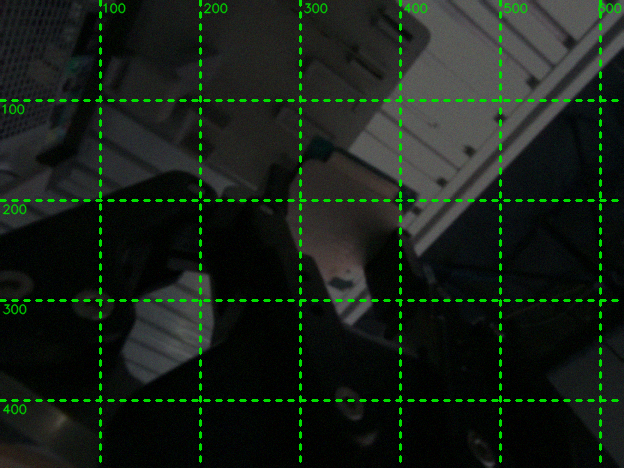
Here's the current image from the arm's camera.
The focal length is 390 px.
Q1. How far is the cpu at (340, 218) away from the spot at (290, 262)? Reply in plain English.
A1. Close to 5.9 cm.

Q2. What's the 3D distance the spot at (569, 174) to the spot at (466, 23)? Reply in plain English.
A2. The distance is about 115.4 cm.

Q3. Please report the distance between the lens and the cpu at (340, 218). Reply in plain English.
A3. 14.1 cm from the camera.

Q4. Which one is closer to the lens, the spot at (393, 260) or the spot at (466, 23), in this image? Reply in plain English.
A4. The spot at (393, 260) is closest.

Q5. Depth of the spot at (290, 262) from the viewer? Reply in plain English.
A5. It's 8.6 cm away.

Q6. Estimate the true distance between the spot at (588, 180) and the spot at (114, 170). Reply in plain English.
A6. ~126.9 cm

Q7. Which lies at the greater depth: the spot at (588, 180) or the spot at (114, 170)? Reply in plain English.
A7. It's the spot at (588, 180).

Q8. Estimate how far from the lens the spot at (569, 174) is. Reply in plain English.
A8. I'd say 123.9 cm.

